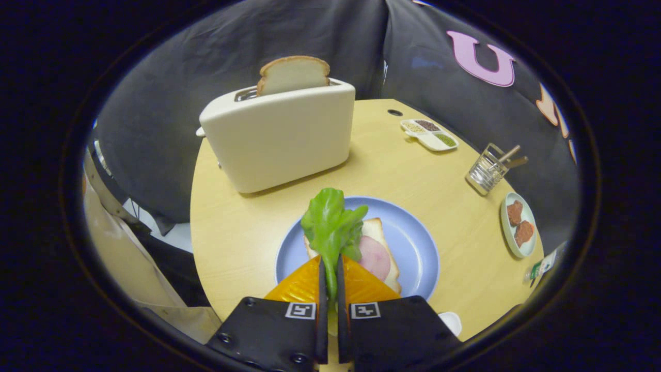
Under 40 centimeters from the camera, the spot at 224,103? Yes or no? yes
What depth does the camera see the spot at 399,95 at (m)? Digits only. 0.635
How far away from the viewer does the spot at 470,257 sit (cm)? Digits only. 19.9
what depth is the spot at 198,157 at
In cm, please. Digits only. 32.8
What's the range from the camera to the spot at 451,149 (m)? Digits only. 0.392
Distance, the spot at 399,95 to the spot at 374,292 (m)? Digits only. 0.859
